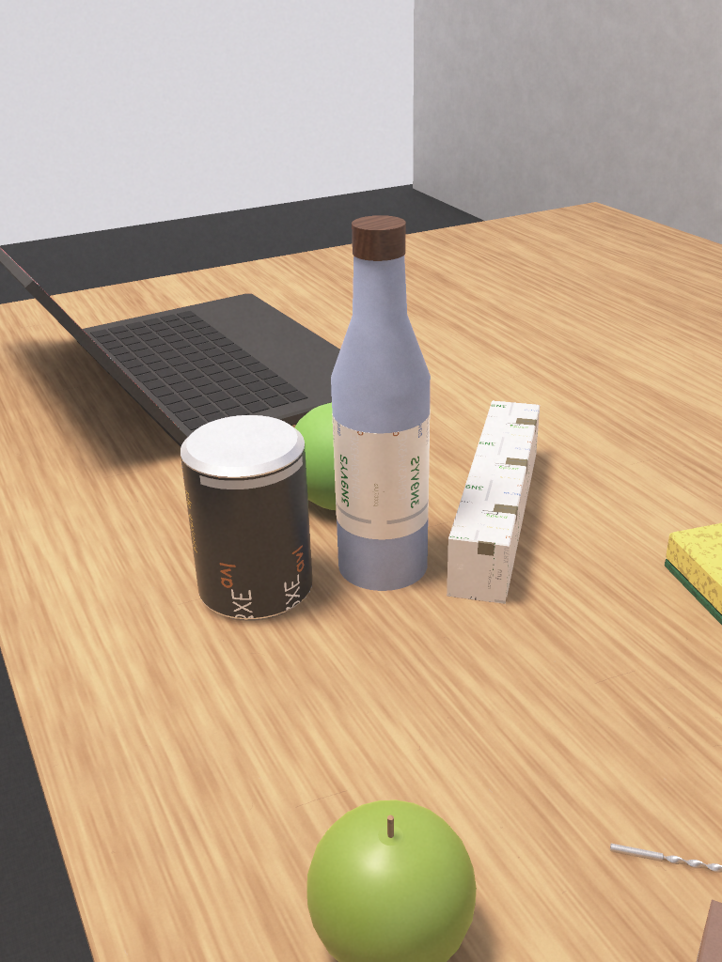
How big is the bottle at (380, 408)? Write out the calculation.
Actual span ≈ 23.5 cm
Edge pixels: (380, 215), (380, 590)
Apparent span = 590 − 215 = 375 px
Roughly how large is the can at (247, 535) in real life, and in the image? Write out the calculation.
Actual span ≈ 12.6 cm
Edge pixels: (240, 415), (252, 619)
Apparent span = √((252 − 240)² + (619 − 415)²) = 204 px
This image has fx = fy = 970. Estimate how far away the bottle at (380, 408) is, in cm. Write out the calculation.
Distance = focal length × actual span ÷ apparent span = 970 × 23.5 ÷ 375 = 60.8 cm
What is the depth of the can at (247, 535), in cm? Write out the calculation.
Distance = focal length × actual span ÷ apparent span = 970 × 12.6 ÷ 204 = 59.9 cm
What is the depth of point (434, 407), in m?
0.859
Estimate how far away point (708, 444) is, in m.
0.789
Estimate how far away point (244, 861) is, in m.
0.450
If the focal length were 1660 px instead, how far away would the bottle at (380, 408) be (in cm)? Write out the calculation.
Distance = focal length × actual span ÷ apparent span = 1660 × 23.5 ÷ 375 = 104.0 cm
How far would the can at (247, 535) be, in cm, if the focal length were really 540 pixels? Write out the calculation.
Distance = focal length × actual span ÷ apparent span = 540 × 12.6 ÷ 204 = 33.4 cm
